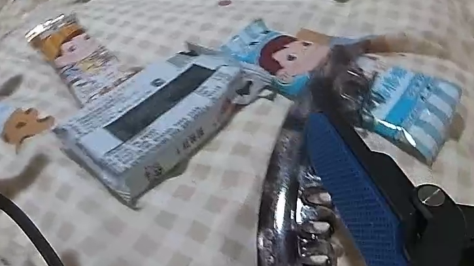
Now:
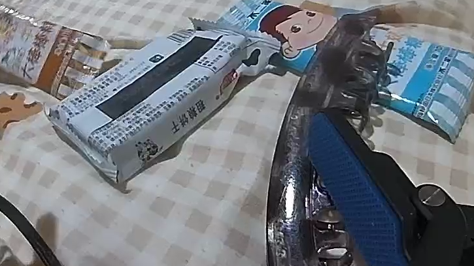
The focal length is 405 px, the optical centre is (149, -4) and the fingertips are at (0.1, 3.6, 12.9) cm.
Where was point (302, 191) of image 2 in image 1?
[289, 204]
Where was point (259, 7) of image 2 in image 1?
[258, 36]
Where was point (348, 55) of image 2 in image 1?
[336, 84]
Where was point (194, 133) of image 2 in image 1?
[196, 155]
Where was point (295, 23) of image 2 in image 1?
[291, 52]
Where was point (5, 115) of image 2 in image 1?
[21, 130]
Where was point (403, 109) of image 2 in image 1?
[385, 132]
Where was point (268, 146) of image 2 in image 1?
[261, 165]
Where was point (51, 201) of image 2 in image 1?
[67, 212]
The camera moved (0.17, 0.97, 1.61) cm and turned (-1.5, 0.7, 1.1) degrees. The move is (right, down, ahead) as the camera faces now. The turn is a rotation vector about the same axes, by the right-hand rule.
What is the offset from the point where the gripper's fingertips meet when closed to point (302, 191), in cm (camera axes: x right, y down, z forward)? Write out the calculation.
In image 1: (289, 204)
Lens distortion: too large to triangulate
Estimated depth ≈ 10.1 cm
Right of the camera ≈ 4.4 cm
Down from the camera ≈ 5.7 cm
Offset = (right, down, depth) - fingertips = (4.4, 5.7, 10.1) - (0.1, 3.6, 12.9) = (4.3, 2.1, -2.8) cm
Between the fingers? maybe
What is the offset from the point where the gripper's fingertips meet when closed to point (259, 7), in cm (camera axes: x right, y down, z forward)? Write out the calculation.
In image 1: (258, 36)
Lens distortion: too large to triangulate
Estimated depth ≈ 20.9 cm
Right of the camera = (x - centre x) · depth / focal length = (259 - 149) · 20.9 / 405 = 5.7 cm
Down from the camera = (y - centre y) · depth / focal length = (7 - (-4)) · 20.9 / 405 = 0.6 cm
Offset = (right, down, depth) - fingertips = (5.7, 0.6, 20.9) - (0.1, 3.6, 12.9) = (5.6, -3.0, 8.0) cm
Between the fingers? no
